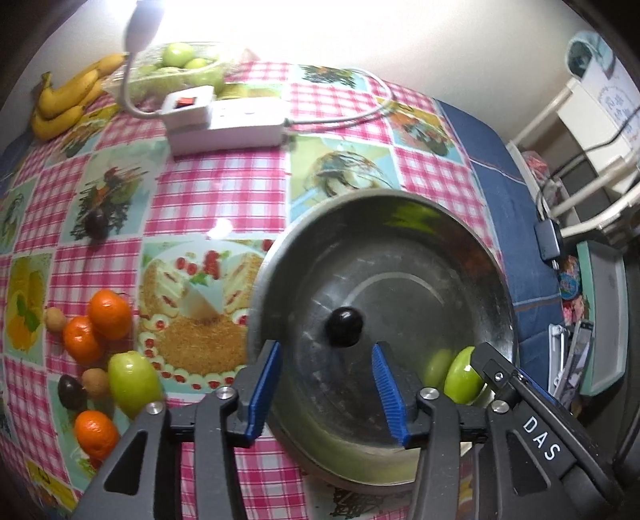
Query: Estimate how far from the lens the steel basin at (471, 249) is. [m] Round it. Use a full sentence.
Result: The distance from the camera to the steel basin at (471, 249) is 0.20 m.
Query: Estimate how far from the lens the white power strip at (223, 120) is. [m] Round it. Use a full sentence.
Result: The distance from the camera to the white power strip at (223, 120) is 0.17 m.
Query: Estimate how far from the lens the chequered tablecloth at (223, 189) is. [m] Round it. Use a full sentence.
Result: The distance from the camera to the chequered tablecloth at (223, 189) is 0.18 m.
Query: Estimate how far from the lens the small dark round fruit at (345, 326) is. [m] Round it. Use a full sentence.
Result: The distance from the camera to the small dark round fruit at (345, 326) is 0.15 m.
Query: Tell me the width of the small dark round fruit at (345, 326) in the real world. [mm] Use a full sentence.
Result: To fit around the small dark round fruit at (345, 326), the fingers should spread 27 mm.
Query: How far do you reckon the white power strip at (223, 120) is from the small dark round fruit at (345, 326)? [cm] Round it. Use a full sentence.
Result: Taking depth into account, the white power strip at (223, 120) and the small dark round fruit at (345, 326) are 20 cm apart.
